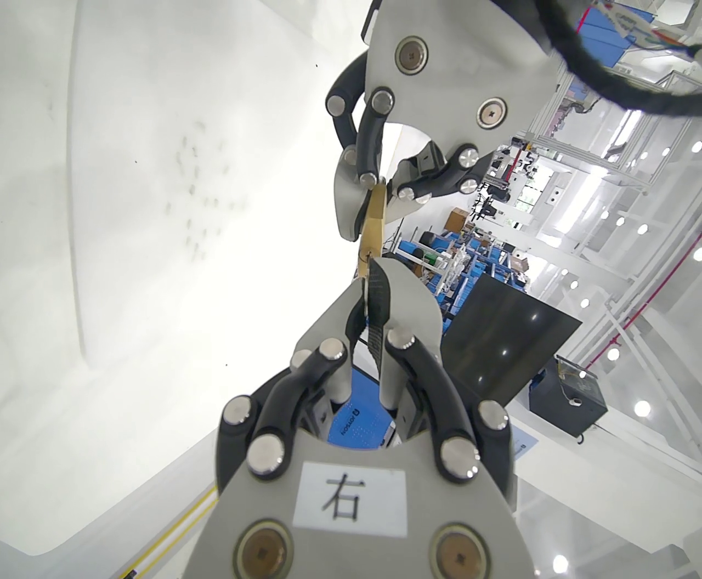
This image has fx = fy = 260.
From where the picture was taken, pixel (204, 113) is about 7.4 inches away.
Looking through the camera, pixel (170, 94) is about 6.5 inches away.
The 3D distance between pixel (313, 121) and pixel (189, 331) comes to 10.7 inches.
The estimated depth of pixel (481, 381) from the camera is 91.5 inches.
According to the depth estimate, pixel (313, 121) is 11.0 inches from the camera.
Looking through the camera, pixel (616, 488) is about 109.0 inches away.
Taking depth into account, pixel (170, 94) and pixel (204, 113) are 1.1 inches apart.
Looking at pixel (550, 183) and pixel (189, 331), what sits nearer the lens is pixel (189, 331).
